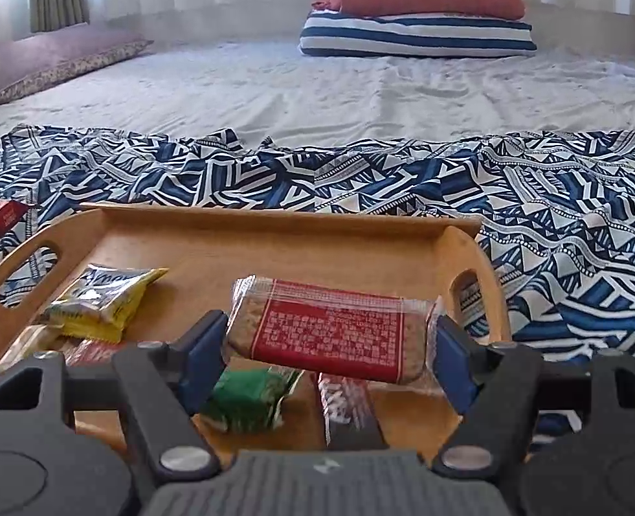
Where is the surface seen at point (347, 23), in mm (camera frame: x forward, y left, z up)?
(1186, -80, 625)

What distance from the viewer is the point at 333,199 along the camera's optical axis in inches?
19.23

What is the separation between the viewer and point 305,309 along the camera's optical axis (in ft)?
0.48

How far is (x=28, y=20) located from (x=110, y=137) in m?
1.28

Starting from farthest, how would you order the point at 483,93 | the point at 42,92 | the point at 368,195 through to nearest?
the point at 42,92 > the point at 483,93 > the point at 368,195

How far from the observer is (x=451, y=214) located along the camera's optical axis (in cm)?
46.2

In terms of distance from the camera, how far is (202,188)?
0.50 metres

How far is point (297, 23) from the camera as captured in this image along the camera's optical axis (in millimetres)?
1544

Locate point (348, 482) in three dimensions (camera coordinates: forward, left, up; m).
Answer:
(0.056, -0.004, -0.028)

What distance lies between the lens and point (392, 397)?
259mm

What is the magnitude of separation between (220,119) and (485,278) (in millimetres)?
583

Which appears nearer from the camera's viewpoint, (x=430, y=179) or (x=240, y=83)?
(x=430, y=179)

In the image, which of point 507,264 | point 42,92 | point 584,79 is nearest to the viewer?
point 507,264

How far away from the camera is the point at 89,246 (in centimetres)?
40.6

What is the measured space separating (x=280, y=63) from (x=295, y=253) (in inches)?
36.28

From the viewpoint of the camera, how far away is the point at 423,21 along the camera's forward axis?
1.14m

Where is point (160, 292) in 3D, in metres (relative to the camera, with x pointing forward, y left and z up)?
(0.355, 0.119, -0.028)

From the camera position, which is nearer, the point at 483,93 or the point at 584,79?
the point at 483,93

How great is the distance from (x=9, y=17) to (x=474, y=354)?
1.90 metres

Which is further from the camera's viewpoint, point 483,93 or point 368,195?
point 483,93

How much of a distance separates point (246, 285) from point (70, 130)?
0.78 meters

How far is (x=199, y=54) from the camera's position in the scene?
139.3 centimetres

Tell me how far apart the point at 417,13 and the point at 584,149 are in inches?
31.05
